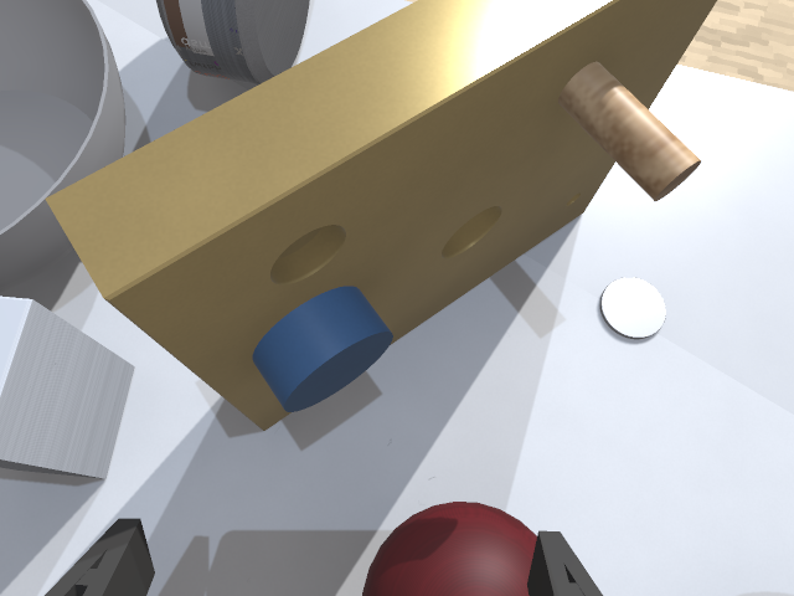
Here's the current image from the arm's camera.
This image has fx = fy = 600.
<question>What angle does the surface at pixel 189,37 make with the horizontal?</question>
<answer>84°</answer>
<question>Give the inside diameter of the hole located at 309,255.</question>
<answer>0.018 m</answer>
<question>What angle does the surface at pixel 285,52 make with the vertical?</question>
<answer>0°</answer>
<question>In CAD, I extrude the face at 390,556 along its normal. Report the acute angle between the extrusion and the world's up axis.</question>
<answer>63°</answer>
